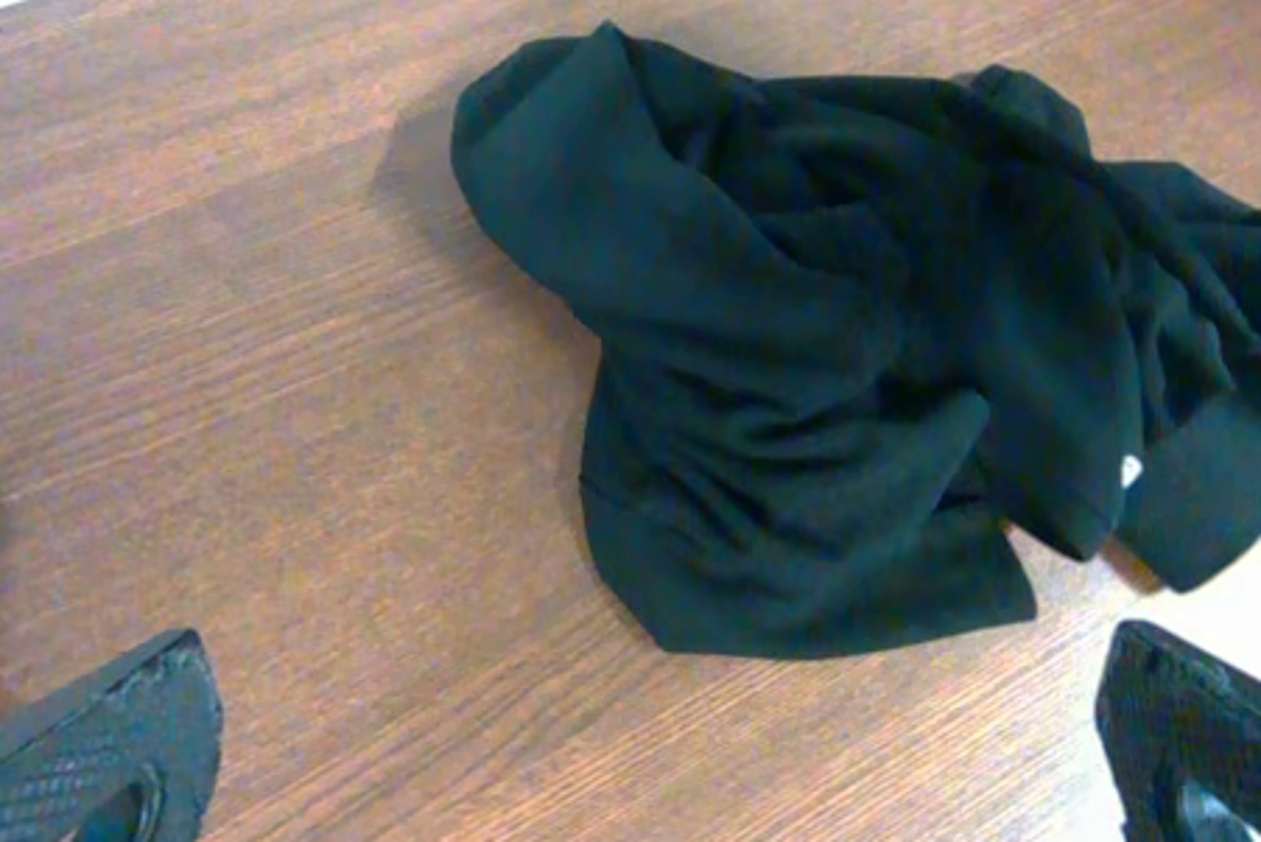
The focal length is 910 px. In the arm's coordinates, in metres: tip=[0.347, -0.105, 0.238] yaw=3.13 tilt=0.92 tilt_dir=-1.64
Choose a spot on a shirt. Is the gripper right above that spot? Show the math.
Shirt: pixel (856, 381)
Going straight down, the gripper lands at: (610, 763)
Gap right in the image ≈ 0.083 m
Gap up in the image ≈ 0.123 m
Image right, in the arm's axes = (cos(yaw), sin(yaw)) = (cos(3.13), sin(3.13)) = (-1.000, 0.012)
Image up, in the arm's axes = (-sin(yaw), cos(yaw)) = (-0.012, -1.000)
Move = gap right × image right + gap up × image up = 0.083 × (-1.000, 0.012) + 0.123 × (-0.012, -1.000) = (-0.084, -0.122) m
New position = tip + move = (0.347, -0.105) + (-0.084, -0.122) = (0.263, -0.227) m
Distance to move = √((-0.084)² + (-0.122)²) = 0.148 m
Lined up (within 0.02 m)? 0.148 ≥ 0.02, so no
